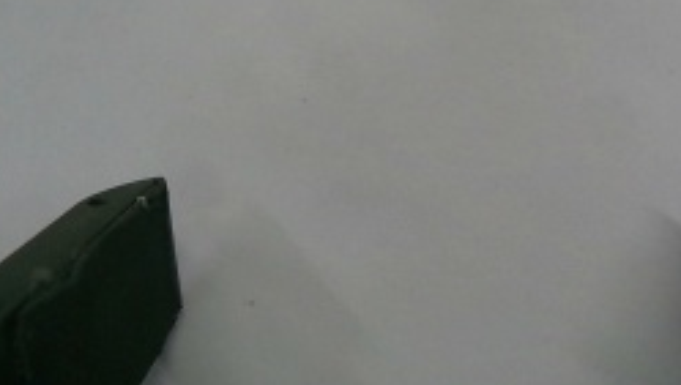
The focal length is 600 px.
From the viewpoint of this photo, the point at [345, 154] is 0.11 meters away.
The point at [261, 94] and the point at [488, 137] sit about 0.04 meters from each other.
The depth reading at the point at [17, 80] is 0.12 meters.
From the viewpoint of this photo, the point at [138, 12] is 0.13 meters away.
